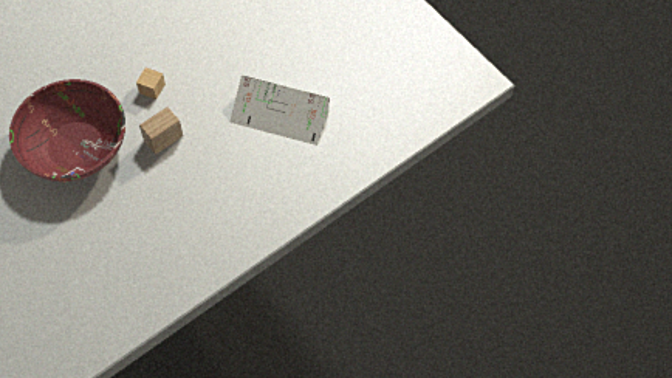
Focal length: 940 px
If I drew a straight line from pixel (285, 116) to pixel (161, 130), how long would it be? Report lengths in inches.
6.1 inches.
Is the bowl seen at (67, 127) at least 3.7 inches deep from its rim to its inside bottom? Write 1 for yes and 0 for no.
0
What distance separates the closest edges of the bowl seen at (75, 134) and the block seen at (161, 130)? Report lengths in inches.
0.6 inches.
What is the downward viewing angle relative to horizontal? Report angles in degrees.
63 degrees.
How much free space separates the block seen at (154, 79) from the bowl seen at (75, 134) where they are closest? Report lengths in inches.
1.6 inches.
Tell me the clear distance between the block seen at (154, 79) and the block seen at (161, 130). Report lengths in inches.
1.6 inches.
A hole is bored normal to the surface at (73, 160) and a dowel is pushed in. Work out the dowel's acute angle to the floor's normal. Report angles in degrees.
1 degree.
